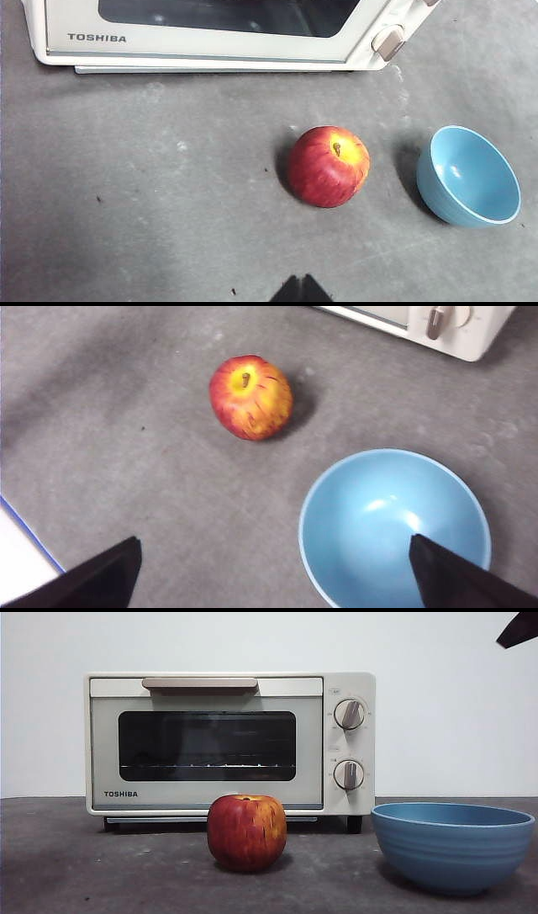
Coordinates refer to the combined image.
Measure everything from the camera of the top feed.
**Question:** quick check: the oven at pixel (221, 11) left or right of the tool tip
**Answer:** Pretty sure it's left.

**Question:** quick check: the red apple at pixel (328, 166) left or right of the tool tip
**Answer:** Pretty sure it's right.

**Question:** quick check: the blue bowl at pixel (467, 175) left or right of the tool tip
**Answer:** Pretty sure it's right.

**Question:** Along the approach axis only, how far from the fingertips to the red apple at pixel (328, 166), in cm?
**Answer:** 24.1 cm in the pointing direction.

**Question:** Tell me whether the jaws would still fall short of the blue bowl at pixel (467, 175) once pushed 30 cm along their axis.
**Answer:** Yes

